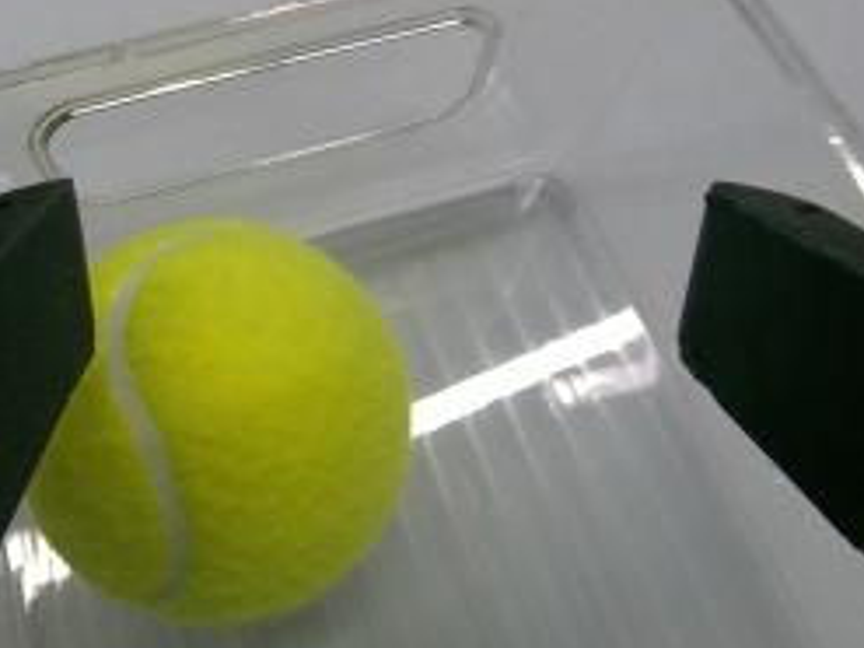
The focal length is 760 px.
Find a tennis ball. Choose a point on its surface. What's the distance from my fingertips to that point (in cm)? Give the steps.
Where the fingertips would meet: pixel (372, 258), depth ≈ 10.8 cm
Tennis ball: pixel (218, 481), depth ≈ 10.8 cm
Ahead = object depth - fingertip depth = 10.8 - 10.8 = 0.0 cm
Right of the fingertips ≈ -2.2 cm
Down from the fingertips ≈ 3.2 cm
Straight-line distance = √(ahead² + right² + down²) = √(0.0² + (-2.2)² + 3.2²) = 3.9 cm
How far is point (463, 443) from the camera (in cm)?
16.7
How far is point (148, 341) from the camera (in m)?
0.11
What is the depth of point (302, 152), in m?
0.20
